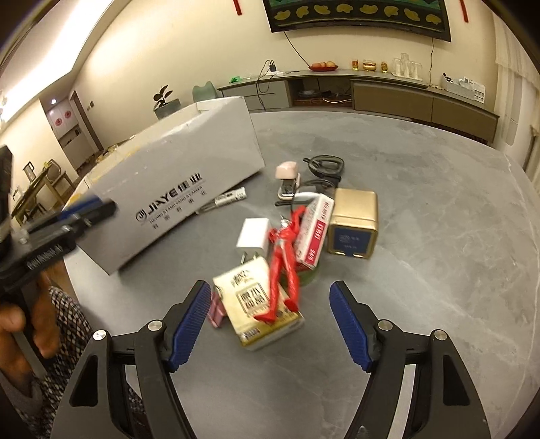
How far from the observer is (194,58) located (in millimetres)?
1559

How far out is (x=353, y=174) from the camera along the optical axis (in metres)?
0.289

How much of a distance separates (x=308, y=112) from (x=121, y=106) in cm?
377.5

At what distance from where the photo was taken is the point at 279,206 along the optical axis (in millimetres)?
274

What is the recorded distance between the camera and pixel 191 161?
24.5cm

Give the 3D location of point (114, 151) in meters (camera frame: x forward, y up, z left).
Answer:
(0.352, 0.176, 0.353)

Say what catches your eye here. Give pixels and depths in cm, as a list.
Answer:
- cream packet (251, 301): 16.5 cm
- grey bench (439, 270): 16.1 cm

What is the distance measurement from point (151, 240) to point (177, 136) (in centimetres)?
14.9

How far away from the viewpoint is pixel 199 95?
1755mm

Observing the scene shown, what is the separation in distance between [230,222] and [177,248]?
0.084 metres

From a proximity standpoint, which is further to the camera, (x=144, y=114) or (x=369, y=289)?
(x=144, y=114)

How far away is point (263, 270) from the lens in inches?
7.29

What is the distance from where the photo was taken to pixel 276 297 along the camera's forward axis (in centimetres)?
15.9

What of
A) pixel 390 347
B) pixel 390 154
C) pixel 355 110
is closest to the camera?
pixel 390 347

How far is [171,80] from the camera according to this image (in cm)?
185.3

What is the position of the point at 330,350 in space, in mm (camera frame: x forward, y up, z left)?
(147, -101, -51)

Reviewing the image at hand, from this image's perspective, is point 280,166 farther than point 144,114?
No

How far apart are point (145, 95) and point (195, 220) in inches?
123.74
